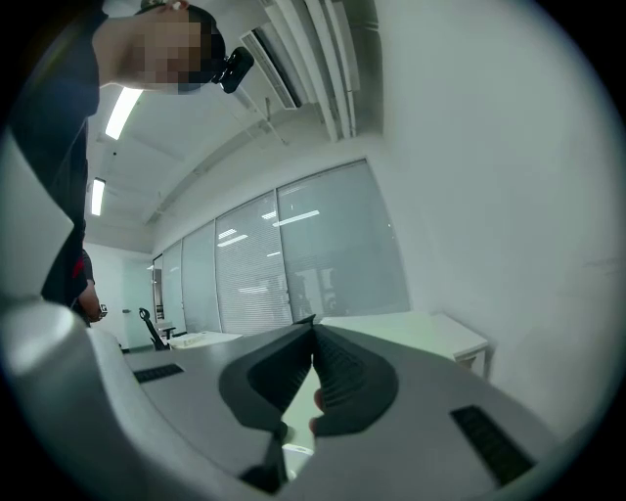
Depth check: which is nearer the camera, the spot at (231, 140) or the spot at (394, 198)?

The spot at (394, 198).

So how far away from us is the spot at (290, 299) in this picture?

About 132 cm.

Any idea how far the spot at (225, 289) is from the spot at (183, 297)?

About 118 cm.

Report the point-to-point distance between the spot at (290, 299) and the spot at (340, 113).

About 186 cm.

